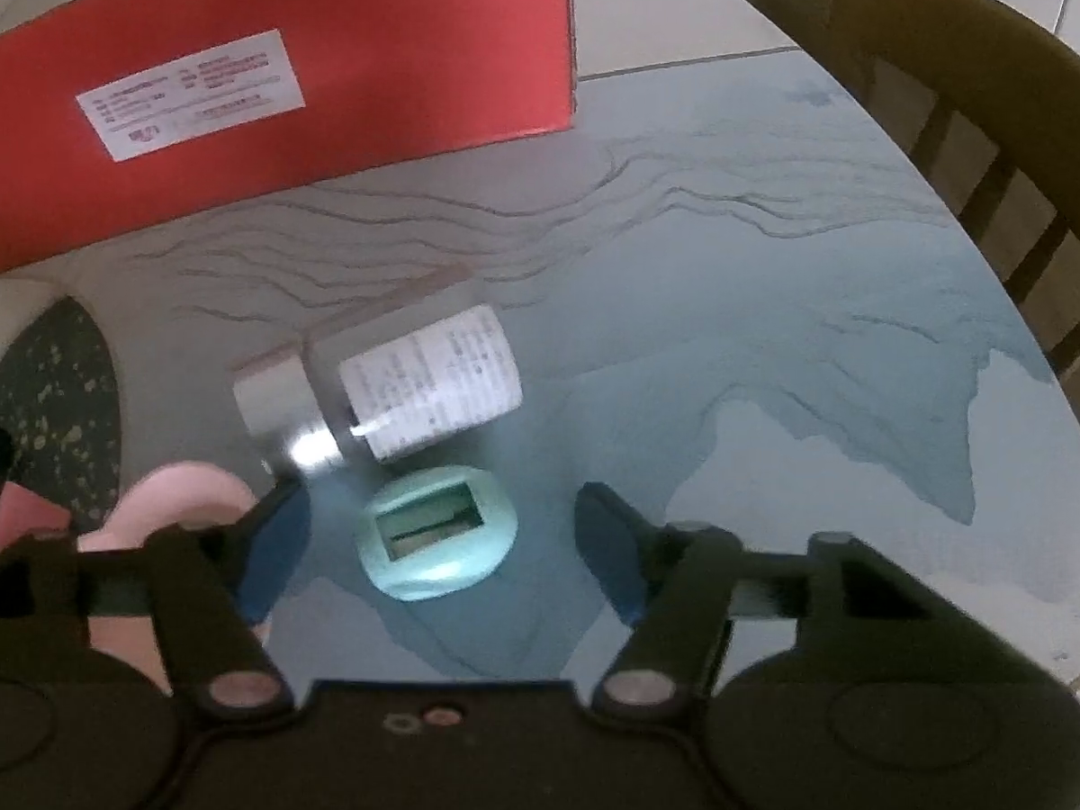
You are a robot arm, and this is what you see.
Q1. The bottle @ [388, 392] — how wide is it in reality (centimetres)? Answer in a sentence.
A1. The bottle @ [388, 392] measures 3.7 cm across.

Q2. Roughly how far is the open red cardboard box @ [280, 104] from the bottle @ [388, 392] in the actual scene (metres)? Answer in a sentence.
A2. The bottle @ [388, 392] lies at a distance from the open red cardboard box @ [280, 104] of about 0.125 m.

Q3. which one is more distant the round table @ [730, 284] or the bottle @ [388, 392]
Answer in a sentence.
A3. Of the round table @ [730, 284] and the bottle @ [388, 392], the more distant from the viewpoint is the round table.

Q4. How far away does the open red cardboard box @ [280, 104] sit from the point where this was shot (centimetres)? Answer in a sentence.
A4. Measured from the camera, the open red cardboard box @ [280, 104] is 21.9 cm away.

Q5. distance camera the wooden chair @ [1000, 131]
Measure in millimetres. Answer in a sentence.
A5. Along the camera's viewing axis, the wooden chair @ [1000, 131] is 257 mm out.

